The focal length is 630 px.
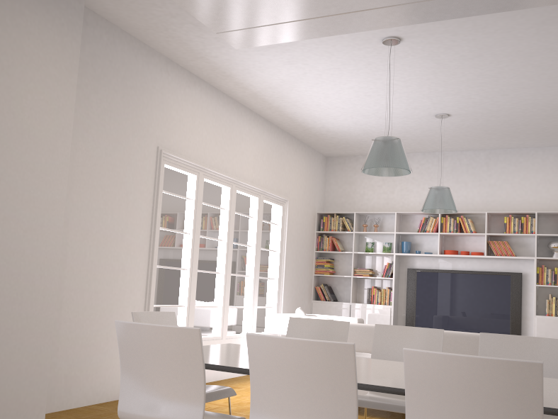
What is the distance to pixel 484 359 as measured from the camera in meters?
2.20

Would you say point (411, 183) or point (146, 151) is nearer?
point (146, 151)

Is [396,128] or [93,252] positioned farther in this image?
[396,128]

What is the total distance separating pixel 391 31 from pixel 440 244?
15.4ft

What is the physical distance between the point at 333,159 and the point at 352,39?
5.06 m

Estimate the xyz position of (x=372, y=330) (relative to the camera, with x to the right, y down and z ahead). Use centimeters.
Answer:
(89, 115, 599)

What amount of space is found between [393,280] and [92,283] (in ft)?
18.1

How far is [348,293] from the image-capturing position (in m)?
10.4

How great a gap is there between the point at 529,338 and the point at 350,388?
209 cm

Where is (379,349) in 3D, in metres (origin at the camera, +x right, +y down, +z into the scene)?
(0.70, 0.97, 4.39)

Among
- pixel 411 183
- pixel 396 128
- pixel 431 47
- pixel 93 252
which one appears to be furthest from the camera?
pixel 411 183

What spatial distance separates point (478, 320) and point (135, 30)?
21.3 feet

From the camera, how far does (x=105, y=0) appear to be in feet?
17.6

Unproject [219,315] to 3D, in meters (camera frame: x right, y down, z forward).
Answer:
(-0.74, 1.31, 7.68)

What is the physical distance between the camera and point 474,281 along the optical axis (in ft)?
31.3

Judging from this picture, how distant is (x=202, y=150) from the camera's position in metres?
7.27

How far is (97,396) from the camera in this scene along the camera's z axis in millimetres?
5590

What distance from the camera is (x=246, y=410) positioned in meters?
5.78

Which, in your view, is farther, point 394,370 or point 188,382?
point 394,370

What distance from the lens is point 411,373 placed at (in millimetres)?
2350

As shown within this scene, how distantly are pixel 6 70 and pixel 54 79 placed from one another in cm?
48

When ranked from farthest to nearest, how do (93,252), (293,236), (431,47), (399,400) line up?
(293,236)
(431,47)
(93,252)
(399,400)

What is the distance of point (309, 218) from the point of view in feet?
33.6
